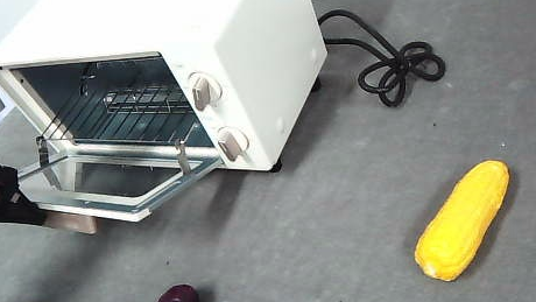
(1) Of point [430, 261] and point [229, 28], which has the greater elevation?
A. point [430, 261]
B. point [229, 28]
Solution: B. point [229, 28]
